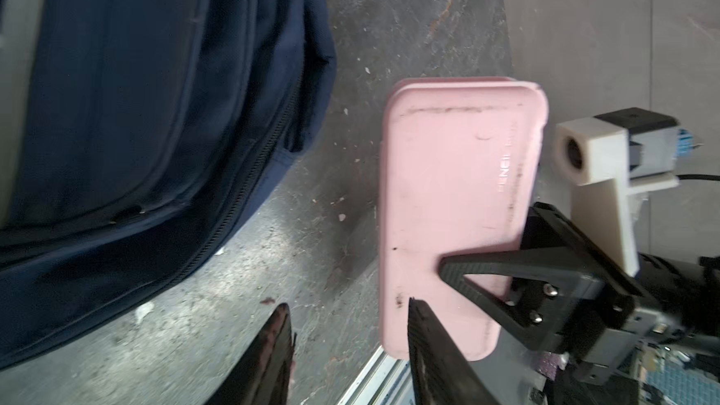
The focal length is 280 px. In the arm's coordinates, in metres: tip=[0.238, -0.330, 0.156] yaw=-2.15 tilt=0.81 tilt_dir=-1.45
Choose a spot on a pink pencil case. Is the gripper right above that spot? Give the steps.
Pink pencil case: at (450, 185)
Where the gripper would land: (228, 241)
Offset right in the picture: about 0.084 m
Offset up in the picture: about 0.042 m
Picture right, in the arm's axes = (cos(yaw), sin(yaw)) = (cos(-2.15), sin(-2.15)) = (-0.547, -0.837)
Picture up, in the arm's axes = (-sin(yaw), cos(yaw)) = (0.837, -0.547)
Move = offset right * picture right + offset up * picture up = 0.084 * (-0.547, -0.837) + 0.042 * (0.837, -0.547) = (-0.011, -0.093) m
New position = tip + move = (0.238, -0.330) + (-0.011, -0.093) = (0.227, -0.423) m
Distance to move = sqrt((-0.011)^2 + (-0.093)^2) = 0.094 m
Lined up (within 0.02 m)? 0.094 >= 0.02, so no
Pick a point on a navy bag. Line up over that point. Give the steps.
Navy bag: at (129, 78)
Where the gripper would land: (228, 241)
Offset right in the picture: about -0.059 m
Offset up in the picture: about 0.087 m
Picture right, in the arm's axes = (cos(yaw), sin(yaw)) = (cos(-2.15), sin(-2.15)) = (-0.547, -0.837)
Picture up, in the arm's axes = (-sin(yaw), cos(yaw)) = (0.837, -0.547)
Move = offset right * picture right + offset up * picture up = -0.059 * (-0.547, -0.837) + 0.087 * (0.837, -0.547) = (0.105, 0.002) m
New position = tip + move = (0.238, -0.330) + (0.105, 0.002) = (0.343, -0.328) m
Distance to move = sqrt(0.105^2 + 0.002^2) = 0.105 m
Already lined up (within 0.02 m)? 0.105 >= 0.02, so no
